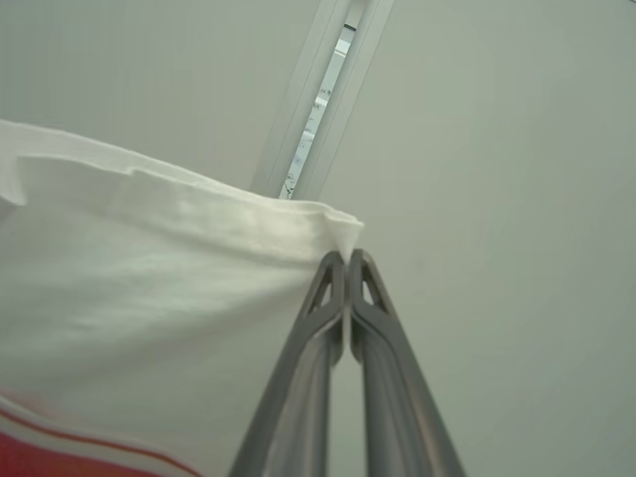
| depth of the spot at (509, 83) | 45.0 centimeters. |
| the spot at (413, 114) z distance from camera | 45.6 centimeters. |
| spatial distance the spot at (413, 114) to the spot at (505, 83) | 13.3 centimeters. |
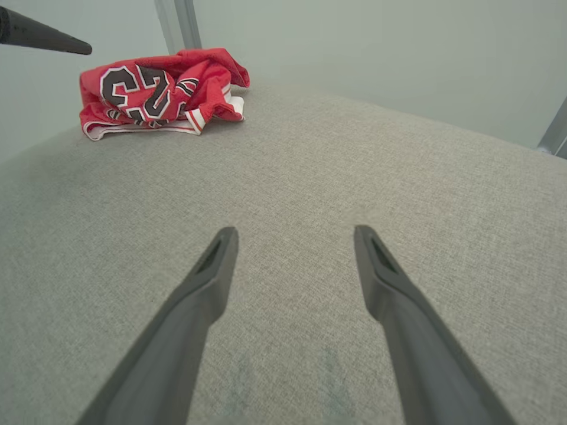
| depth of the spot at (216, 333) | 18.2 centimeters. |
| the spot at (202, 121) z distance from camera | 33.5 centimeters. |
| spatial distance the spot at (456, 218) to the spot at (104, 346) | 27.0 centimeters. |
